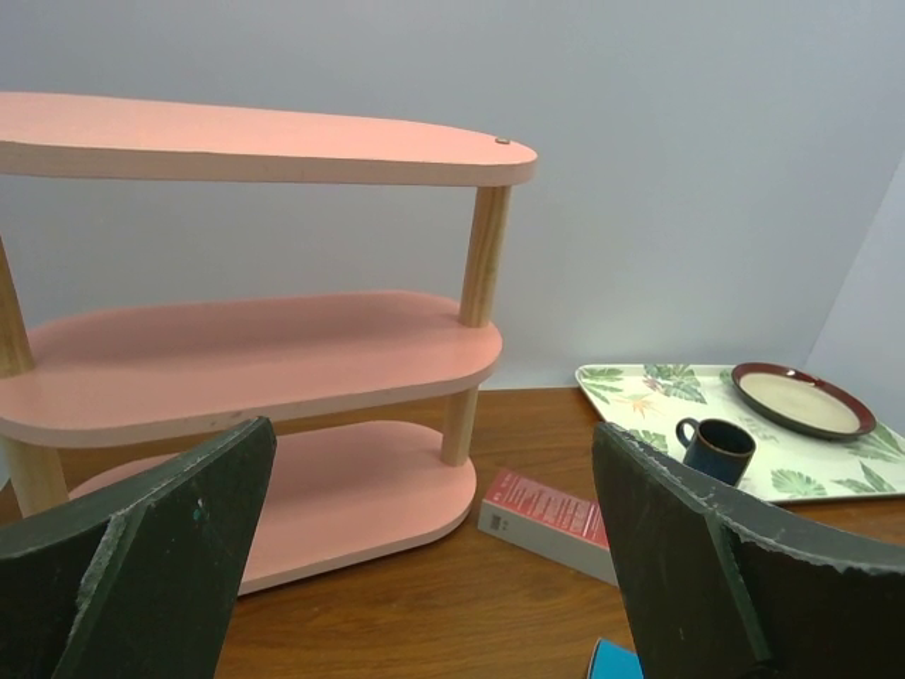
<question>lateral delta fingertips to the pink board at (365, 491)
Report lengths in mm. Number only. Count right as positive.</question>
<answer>-85</answer>
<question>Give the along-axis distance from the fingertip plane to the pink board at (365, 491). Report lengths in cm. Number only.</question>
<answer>17.3</answer>
